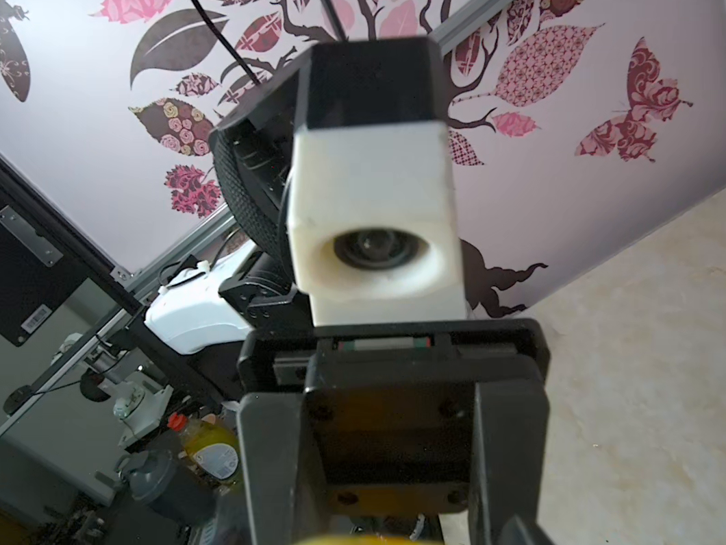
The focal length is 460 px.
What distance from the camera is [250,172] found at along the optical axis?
0.739 ft

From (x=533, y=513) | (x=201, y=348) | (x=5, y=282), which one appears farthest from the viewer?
(x=5, y=282)

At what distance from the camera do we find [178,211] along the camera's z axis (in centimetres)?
74.2

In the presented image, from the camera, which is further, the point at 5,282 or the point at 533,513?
the point at 5,282

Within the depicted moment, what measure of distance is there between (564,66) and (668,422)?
48.8cm

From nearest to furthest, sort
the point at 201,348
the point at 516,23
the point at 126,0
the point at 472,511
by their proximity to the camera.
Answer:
the point at 472,511, the point at 201,348, the point at 126,0, the point at 516,23

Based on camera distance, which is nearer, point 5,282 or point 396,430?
point 396,430

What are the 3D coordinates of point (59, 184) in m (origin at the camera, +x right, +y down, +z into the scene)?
(-0.453, -0.121, 0.707)

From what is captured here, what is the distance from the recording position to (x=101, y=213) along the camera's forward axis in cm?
73.4

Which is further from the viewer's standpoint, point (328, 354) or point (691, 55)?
point (691, 55)

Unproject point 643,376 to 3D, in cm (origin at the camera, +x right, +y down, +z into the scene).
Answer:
(37.7, 13.0, 60.3)

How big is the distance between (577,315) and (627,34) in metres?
0.40

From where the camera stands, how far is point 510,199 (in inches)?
30.92

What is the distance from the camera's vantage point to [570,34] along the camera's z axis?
2.220 feet

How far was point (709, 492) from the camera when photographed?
46.9cm

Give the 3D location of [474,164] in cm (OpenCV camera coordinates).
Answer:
(18.2, -16.3, 75.3)

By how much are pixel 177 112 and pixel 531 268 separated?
0.64m

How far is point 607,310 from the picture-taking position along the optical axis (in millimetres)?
714

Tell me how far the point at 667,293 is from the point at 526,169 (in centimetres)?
27.8

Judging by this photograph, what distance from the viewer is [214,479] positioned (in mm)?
958

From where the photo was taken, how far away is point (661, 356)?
60.6cm

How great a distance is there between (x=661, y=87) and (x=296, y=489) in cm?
83.8

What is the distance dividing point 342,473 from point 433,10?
63.9 centimetres
